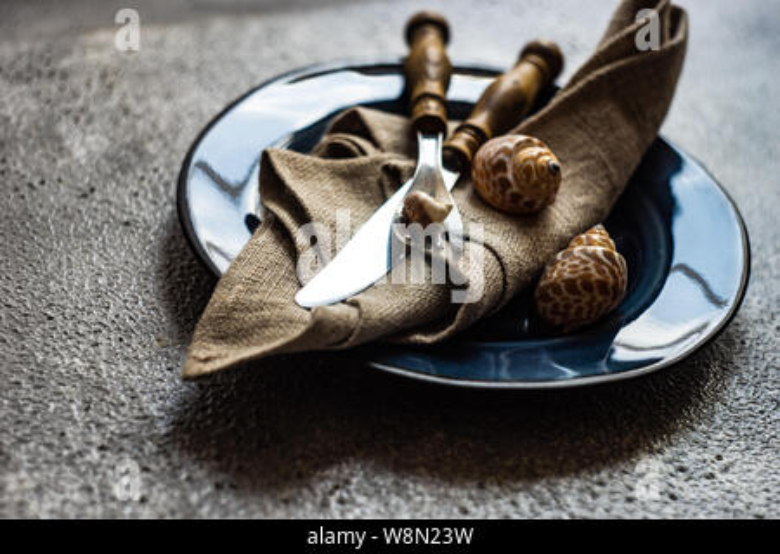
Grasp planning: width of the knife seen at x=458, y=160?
About 0.020 m, judging by the image.
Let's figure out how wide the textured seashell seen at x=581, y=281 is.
That'd be about 0.033 m.
